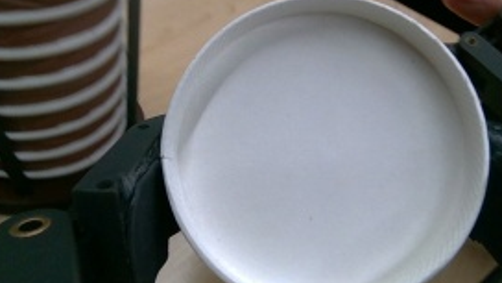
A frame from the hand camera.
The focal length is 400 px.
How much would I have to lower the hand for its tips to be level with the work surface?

4.4 inches

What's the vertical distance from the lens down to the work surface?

7.3 inches

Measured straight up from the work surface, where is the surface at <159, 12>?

0.0 inches

